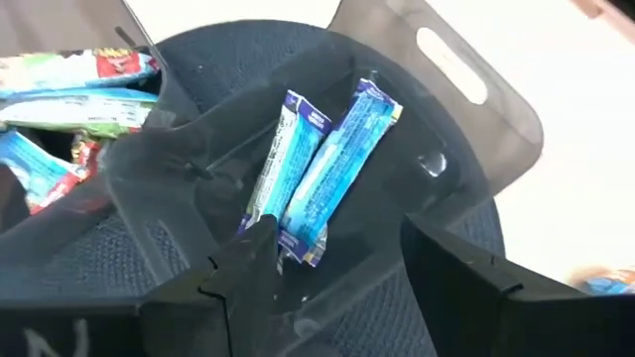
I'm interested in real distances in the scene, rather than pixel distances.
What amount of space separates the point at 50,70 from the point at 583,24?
0.398m

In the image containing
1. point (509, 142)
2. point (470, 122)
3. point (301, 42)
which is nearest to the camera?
point (509, 142)

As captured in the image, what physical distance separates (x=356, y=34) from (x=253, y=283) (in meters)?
0.195

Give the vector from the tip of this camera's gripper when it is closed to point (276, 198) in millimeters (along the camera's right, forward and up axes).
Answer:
(-36, 100, 4)

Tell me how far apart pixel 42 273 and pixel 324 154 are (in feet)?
0.755

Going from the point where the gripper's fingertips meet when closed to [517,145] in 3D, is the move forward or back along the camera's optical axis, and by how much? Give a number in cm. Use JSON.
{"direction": "forward", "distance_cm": 5.4}

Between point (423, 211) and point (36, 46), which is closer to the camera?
point (423, 211)

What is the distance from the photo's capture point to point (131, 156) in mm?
178

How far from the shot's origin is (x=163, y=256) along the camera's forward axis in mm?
169

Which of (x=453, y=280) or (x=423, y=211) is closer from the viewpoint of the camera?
(x=453, y=280)

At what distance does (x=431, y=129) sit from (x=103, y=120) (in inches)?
9.09

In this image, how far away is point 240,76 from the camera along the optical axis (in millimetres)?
266

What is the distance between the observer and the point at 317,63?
231 millimetres

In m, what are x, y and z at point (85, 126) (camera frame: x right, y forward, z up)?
(-0.159, 0.223, 0.035)

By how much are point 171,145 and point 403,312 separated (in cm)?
18.3

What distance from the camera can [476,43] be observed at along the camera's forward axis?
0.840ft

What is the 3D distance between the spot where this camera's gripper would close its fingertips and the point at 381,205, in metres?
0.126

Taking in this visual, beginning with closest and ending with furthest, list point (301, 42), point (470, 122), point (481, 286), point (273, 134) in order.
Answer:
point (481, 286) < point (470, 122) < point (273, 134) < point (301, 42)

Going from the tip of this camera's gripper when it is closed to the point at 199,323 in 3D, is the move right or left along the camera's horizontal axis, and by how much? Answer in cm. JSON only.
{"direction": "left", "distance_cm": 2.7}

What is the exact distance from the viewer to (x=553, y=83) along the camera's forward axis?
242mm

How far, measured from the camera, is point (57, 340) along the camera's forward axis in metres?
0.034

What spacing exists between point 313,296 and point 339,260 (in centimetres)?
3.0

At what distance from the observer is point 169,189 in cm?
21.3

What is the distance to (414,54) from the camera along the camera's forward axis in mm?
207

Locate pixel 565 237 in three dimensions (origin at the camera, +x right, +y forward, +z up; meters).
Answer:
(0.167, 0.215, -0.041)

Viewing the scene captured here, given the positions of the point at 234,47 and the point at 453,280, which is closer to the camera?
the point at 453,280

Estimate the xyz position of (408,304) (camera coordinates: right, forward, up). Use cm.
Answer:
(6.1, 21.2, -8.4)
